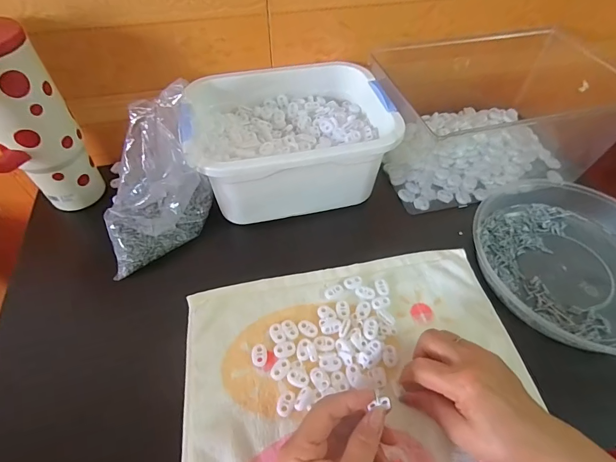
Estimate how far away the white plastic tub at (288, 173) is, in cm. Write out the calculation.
Endpoints: (185, 142), (399, 142)
Physical span ≈ 28.6 cm
Span in the image = 399 - 185 = 214 px
Focal length ≈ 360 px
Depth = focal length · physical span / span in the image = 360 · 28.6 / 214 = 48.1 cm
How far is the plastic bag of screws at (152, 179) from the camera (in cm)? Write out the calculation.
Endpoints: (183, 80), (115, 280)
Physical span ≈ 24.2 cm
Span in the image = √((183 - 115)² + (280 - 80)²) = 211 px
Depth = focal length · physical span / span in the image = 360 · 24.2 / 211 = 41.3 cm
